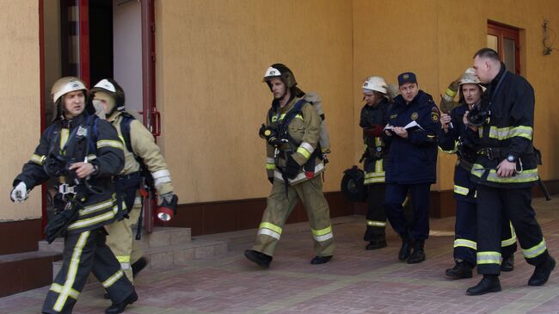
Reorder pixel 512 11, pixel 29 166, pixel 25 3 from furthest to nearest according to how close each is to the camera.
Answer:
pixel 512 11
pixel 25 3
pixel 29 166

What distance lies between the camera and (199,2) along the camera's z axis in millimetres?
9633

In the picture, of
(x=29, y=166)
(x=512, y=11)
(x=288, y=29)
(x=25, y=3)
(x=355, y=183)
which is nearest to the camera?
(x=29, y=166)

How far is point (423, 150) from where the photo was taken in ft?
25.9

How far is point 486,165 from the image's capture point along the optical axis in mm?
6332

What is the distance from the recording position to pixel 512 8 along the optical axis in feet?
46.0

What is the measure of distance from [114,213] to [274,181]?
2416 millimetres

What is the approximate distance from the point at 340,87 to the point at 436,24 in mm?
1773

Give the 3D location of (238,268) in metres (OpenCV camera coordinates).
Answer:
(-0.43, 1.18, 8.01)

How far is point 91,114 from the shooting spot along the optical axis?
6.06 m

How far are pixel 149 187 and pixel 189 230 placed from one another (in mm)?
2147

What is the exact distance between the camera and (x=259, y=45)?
1056 cm

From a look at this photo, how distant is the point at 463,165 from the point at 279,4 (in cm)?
492

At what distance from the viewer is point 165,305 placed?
642 centimetres

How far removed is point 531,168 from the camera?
20.5 feet

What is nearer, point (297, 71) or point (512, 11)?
point (297, 71)

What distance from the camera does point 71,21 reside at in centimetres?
840

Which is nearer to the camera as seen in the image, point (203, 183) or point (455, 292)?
point (455, 292)

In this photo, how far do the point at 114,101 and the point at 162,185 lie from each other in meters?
0.97

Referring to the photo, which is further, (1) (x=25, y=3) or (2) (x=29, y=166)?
(1) (x=25, y=3)

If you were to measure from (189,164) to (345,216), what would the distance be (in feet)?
12.5

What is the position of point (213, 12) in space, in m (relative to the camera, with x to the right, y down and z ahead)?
(-0.85, -1.86, 9.83)

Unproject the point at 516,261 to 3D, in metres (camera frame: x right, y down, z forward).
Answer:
(2.43, 1.08, 7.81)
